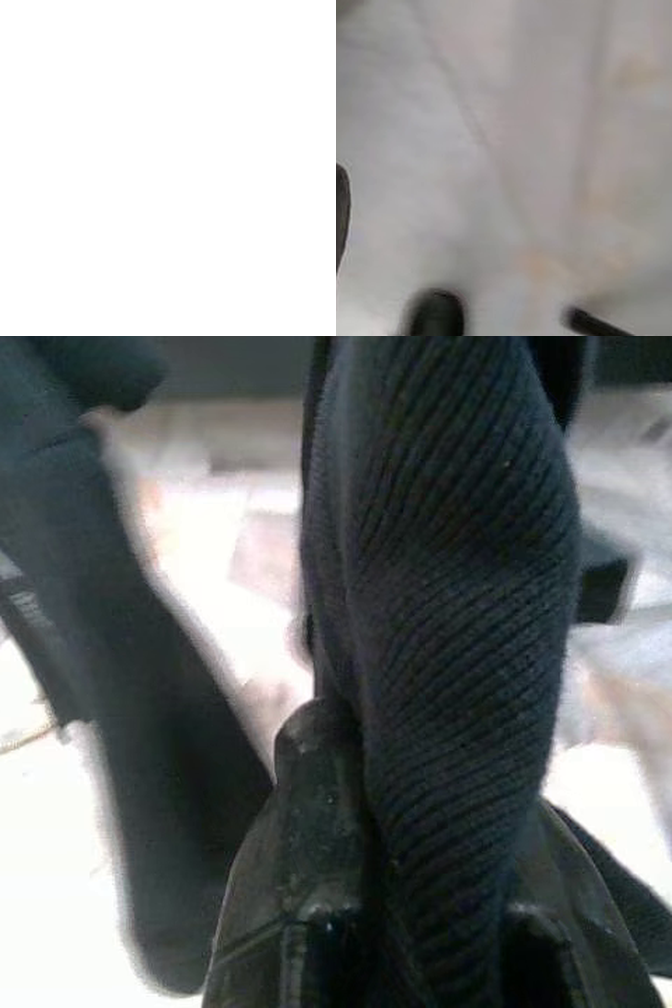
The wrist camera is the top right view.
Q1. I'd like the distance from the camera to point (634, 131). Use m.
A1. 0.643 meters

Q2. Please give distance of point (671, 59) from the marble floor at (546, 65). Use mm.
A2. 134 millimeters

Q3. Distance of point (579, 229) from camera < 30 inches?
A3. yes

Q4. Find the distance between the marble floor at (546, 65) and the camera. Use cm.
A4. 63.3 centimeters

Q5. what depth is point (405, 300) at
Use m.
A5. 0.636 meters

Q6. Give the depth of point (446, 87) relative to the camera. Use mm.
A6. 627 millimeters

